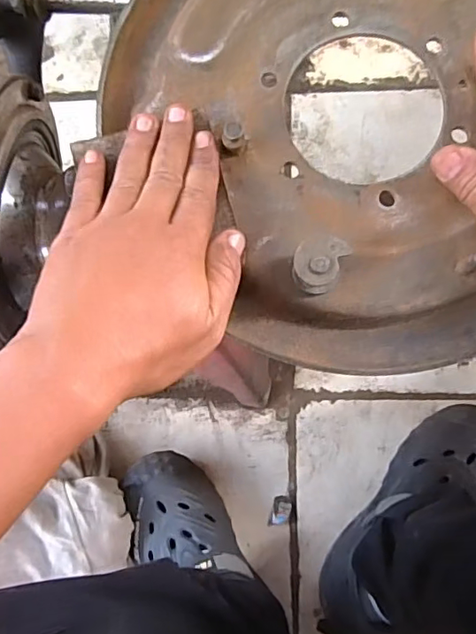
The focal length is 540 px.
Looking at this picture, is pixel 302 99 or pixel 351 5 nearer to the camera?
pixel 351 5

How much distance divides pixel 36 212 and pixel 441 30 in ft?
0.885

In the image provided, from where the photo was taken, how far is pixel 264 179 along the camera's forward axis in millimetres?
317

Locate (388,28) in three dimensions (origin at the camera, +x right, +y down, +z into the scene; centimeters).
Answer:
(8.7, -16.7, 33.0)

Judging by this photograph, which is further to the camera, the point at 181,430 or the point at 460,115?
the point at 181,430

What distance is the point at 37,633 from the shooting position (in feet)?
0.825

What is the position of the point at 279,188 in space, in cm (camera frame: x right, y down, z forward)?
(2.3, -7.2, 31.6)

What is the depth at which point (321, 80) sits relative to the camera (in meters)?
0.742

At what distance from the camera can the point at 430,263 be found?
1.007ft

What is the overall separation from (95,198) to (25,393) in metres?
0.123

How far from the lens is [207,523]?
56.0 centimetres

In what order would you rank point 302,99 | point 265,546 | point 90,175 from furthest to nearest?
point 302,99, point 265,546, point 90,175

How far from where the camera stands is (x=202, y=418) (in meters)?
0.648

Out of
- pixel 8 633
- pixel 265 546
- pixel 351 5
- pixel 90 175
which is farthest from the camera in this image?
pixel 265 546

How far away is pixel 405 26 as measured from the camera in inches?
13.01

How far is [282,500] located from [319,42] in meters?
0.476

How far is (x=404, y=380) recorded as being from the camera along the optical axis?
0.650 metres

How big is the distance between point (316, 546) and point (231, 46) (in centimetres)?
51.5

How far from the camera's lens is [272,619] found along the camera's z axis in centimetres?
49.5

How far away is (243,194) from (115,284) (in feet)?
0.343

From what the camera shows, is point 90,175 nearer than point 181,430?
Yes

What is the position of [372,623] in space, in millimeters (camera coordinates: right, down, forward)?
(131, 301, 515)

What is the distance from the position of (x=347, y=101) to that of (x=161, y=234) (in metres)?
0.554
